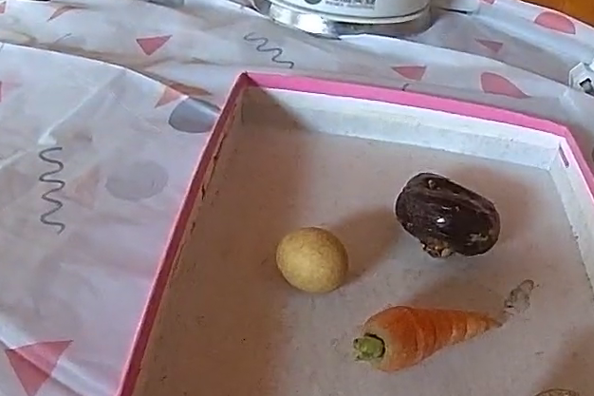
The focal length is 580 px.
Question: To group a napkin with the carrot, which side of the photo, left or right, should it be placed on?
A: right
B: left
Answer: A

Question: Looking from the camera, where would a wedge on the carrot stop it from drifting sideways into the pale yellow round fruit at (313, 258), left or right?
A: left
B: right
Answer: A

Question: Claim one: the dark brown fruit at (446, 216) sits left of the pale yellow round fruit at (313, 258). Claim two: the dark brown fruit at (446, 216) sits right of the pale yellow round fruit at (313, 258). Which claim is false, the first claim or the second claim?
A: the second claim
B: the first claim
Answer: B

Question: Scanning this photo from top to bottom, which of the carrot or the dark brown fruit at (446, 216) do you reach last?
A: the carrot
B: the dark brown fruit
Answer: A

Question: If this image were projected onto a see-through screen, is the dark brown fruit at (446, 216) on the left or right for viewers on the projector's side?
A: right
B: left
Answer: A

